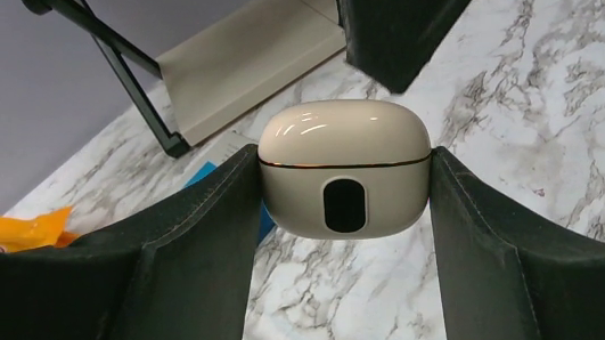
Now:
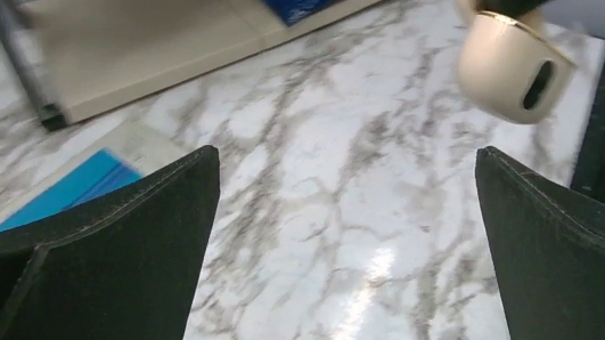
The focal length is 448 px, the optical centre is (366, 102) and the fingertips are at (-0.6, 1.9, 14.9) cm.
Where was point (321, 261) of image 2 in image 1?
[418, 244]
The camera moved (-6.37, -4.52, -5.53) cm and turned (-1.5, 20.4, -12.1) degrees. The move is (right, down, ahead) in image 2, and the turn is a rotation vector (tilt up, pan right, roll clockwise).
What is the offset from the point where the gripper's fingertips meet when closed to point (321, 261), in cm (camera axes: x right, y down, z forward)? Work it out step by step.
In image 1: (418, 244)
Lens distortion: small
Without the rotation = (418, 244) rotated by (1.5, -20.4, 12.1) degrees = (226, 227)
Shift in x = 226 - 321 = -95 px
Pixels from centre = 226 - 366 = -140 px
Depth = (focal length × move right - pixels from centre × move ahead) / shift = (448 × (-6.37) - (-140) × (-5.53)) / (-95) = (-2853.76 - 774.2) / (-95) = -3627.96 / (-95) = 38.2 cm
Right of the camera = (x - centre x) × depth / focal length = (321 - 366) × 38.2 / 448 = -3.8 cm
Down from the camera = (y - centre y) × depth / focal length = (261 - 102) × 38.2 / 448 = 13.6 cm
Offset = (right, down, depth) - fingertips = (-3.8, 13.6, 38.2) - (-0.6, 1.9, 14.9) = (-3.2, 11.7, 23.3) cm
Would closing now pinch that exact spot? no
